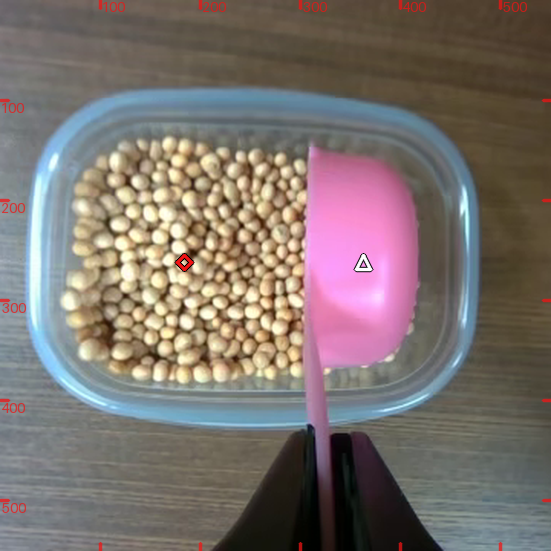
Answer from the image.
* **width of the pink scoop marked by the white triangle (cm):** 3.2
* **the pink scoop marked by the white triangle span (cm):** 6.1
